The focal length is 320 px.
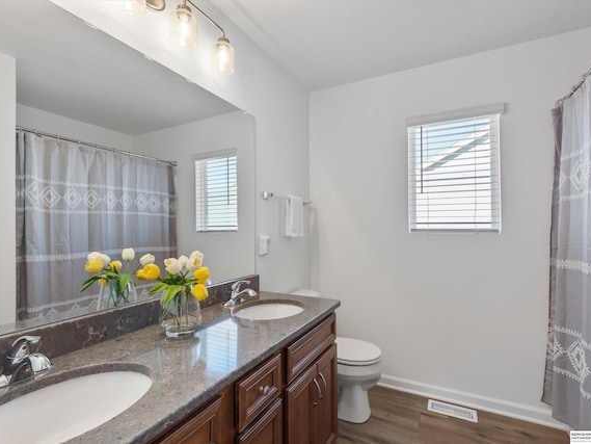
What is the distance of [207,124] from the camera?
1652 mm

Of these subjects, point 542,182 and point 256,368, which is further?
point 542,182

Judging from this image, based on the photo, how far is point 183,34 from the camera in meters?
1.33

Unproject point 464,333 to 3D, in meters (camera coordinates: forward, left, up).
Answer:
(2.25, -1.18, -0.78)

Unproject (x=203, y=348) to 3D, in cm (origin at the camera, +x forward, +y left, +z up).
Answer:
(105, 31, -42)

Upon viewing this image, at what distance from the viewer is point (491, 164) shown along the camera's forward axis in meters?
2.17

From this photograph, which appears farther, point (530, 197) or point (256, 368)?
point (530, 197)

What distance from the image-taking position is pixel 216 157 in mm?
1716

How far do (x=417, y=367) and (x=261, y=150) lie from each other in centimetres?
194

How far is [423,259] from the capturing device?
2.36 meters

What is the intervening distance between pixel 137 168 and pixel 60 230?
1.25ft

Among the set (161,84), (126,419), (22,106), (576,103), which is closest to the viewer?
(126,419)

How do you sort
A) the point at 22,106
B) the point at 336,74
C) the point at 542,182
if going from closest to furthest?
1. the point at 22,106
2. the point at 542,182
3. the point at 336,74

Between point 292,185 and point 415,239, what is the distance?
102 centimetres

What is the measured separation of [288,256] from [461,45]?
185 cm

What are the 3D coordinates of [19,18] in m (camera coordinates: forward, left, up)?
(0.93, 0.84, 0.61)

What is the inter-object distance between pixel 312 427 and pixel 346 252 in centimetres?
140

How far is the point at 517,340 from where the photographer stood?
6.92 ft

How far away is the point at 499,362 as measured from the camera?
215cm

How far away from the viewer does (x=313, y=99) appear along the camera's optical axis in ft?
9.06

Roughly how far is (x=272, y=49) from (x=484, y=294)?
2.20m

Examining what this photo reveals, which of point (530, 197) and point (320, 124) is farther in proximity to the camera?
point (320, 124)

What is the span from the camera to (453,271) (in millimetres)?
2276
